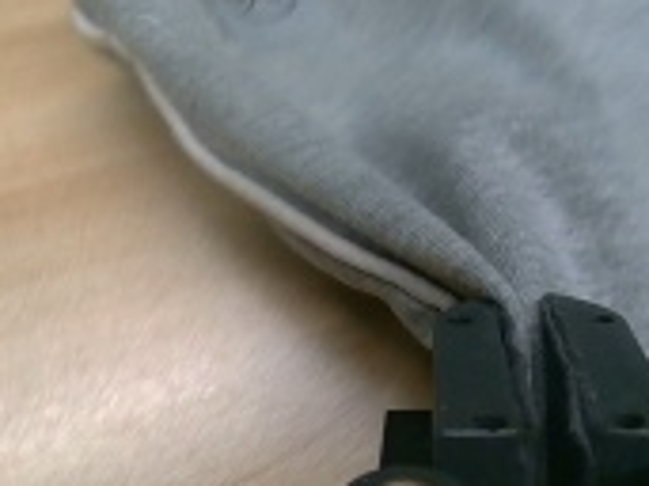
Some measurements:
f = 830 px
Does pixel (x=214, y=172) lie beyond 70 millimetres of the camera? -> yes
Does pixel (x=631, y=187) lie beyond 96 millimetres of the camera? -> yes
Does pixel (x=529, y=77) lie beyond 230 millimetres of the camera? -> no
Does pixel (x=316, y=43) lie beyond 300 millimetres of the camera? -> no
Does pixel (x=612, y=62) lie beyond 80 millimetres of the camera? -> yes
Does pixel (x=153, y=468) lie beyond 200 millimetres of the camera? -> no
